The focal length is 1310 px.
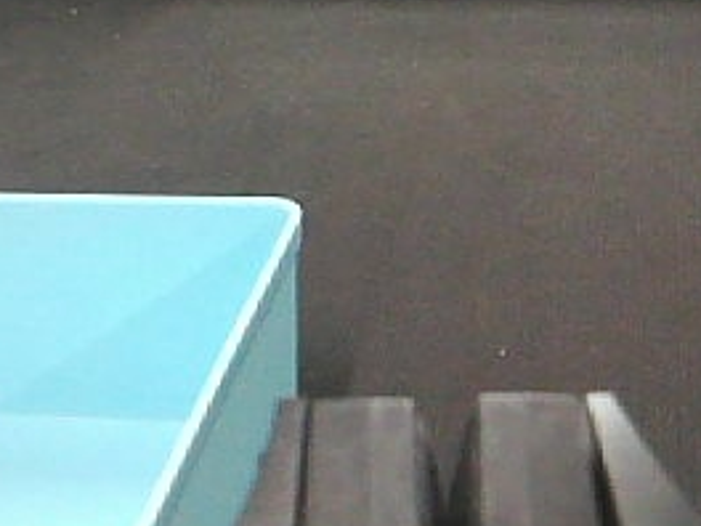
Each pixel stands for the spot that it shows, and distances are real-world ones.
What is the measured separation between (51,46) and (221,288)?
0.464 metres

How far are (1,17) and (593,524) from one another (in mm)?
946

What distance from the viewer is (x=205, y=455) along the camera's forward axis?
39.3 cm

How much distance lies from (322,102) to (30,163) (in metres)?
0.176

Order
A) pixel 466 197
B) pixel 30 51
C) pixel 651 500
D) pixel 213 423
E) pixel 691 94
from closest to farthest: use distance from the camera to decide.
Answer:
pixel 651 500 < pixel 213 423 < pixel 466 197 < pixel 691 94 < pixel 30 51

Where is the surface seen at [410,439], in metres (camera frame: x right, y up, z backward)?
(0.005, -0.014, -0.106)

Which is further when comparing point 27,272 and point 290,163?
point 290,163

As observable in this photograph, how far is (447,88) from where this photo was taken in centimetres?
81.2

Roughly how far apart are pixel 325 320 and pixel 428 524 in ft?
1.669

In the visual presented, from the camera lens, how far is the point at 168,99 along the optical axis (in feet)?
2.720

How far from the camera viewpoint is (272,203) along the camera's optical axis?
498 mm

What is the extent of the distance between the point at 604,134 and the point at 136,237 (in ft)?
1.082

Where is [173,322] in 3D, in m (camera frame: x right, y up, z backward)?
(-0.069, -0.023, -0.526)

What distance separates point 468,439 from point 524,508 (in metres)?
0.013

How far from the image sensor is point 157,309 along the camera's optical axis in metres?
0.525

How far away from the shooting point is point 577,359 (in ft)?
1.844

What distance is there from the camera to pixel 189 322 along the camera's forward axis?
0.525m

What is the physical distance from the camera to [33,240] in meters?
0.522

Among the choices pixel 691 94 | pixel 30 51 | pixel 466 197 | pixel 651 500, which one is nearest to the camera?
pixel 651 500

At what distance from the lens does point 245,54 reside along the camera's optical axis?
34.76 inches

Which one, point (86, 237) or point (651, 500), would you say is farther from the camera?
point (86, 237)

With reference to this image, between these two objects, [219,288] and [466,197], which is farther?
[466,197]

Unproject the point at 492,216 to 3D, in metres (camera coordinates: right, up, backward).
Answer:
(0.073, 0.023, -0.671)
